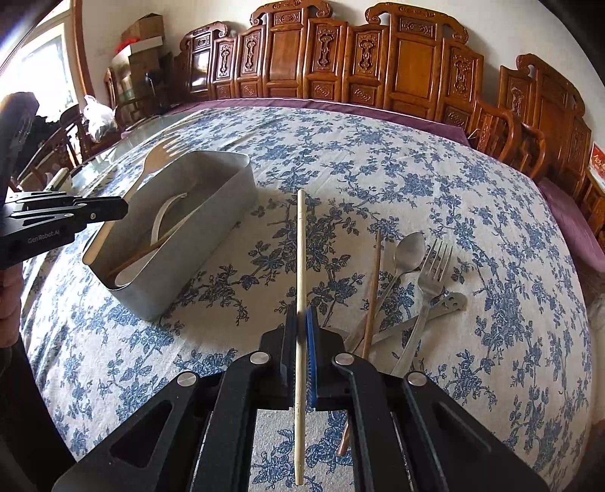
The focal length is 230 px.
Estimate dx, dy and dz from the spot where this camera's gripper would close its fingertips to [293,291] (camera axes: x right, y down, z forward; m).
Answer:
(-0.008, -0.006, 0.068)

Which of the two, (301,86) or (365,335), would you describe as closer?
(365,335)

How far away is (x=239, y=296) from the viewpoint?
0.195 metres

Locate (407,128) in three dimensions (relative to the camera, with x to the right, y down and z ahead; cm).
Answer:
(25.8, -30.7, 45.9)

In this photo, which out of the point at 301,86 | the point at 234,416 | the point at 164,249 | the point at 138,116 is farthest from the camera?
the point at 138,116

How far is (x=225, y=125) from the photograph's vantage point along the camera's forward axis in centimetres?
49.4

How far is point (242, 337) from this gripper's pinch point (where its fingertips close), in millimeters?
69

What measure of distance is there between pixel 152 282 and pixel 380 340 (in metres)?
0.186

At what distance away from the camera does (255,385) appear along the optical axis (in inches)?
2.69

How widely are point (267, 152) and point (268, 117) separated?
21.8cm

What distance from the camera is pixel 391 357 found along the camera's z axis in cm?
15.5

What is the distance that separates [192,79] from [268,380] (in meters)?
1.980

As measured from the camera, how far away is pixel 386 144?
0.386 metres

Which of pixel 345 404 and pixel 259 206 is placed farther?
pixel 259 206

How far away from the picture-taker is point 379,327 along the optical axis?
0.172 m

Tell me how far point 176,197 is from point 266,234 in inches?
5.48

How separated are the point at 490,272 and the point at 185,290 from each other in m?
0.321

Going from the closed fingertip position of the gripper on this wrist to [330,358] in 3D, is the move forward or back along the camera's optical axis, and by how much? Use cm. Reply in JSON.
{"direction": "back", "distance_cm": 4.8}

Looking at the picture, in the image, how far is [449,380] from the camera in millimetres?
136

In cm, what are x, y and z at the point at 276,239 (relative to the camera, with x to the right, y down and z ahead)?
(-2.4, -1.6, 23.6)

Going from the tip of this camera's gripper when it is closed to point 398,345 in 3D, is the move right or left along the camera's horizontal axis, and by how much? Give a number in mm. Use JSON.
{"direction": "right", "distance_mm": 75}

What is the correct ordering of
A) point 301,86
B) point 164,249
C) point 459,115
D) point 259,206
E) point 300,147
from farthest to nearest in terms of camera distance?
point 301,86 → point 459,115 → point 300,147 → point 259,206 → point 164,249

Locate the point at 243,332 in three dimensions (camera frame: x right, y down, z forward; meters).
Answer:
(-0.045, 0.061, 0.174)

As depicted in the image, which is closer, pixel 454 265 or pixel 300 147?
pixel 454 265

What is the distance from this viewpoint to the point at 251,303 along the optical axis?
19.1 cm

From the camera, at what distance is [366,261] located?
21.4cm

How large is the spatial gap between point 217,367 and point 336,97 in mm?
1269
